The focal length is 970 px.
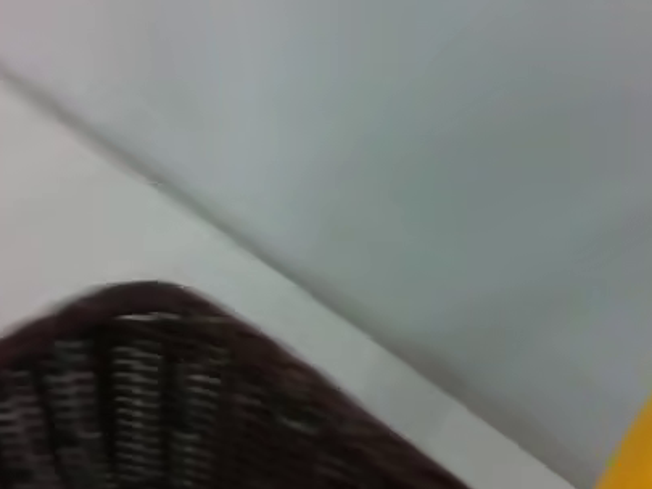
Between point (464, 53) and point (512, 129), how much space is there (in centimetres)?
3.7

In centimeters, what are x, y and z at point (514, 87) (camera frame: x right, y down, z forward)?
(7.6, -6.4, 39.3)

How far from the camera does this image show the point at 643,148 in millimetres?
375

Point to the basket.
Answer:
(156, 486)

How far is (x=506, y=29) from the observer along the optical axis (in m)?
0.381

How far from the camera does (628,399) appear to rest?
0.450 m

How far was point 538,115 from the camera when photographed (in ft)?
1.292

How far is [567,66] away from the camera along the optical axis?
0.374m

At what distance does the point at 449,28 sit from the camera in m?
0.396

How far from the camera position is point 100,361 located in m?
0.376

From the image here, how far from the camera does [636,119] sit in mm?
370

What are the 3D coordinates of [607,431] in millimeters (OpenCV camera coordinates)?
(137, 91, 468)
